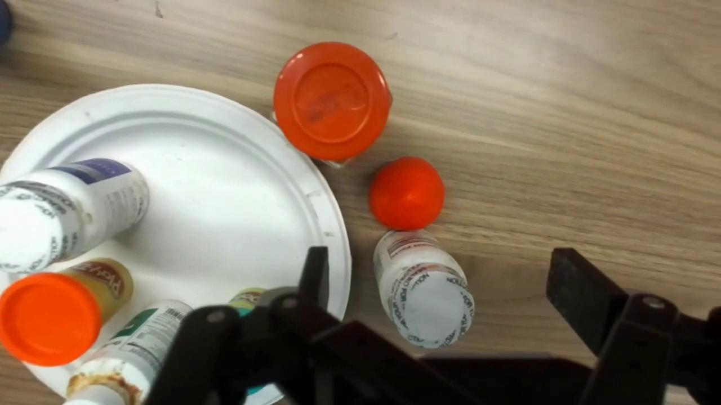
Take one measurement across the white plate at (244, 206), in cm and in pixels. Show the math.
Actual size ≈ 14.1 cm
Edge pixels: (127, 86), (188, 303)
Apparent size = √((188 - 127)² + (303 - 86)²) = 225 px
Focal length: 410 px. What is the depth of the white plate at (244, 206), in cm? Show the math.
Depth = focal length × actual size / apparent size = 410 × 14.1 / 225 = 25.7 cm
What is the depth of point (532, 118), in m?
0.266
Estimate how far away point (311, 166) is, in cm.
24.3
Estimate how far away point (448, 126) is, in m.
0.264
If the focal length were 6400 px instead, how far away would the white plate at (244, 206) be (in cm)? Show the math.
Depth = focal length × actual size / apparent size = 6400 × 14.1 / 225 = 401.1 cm
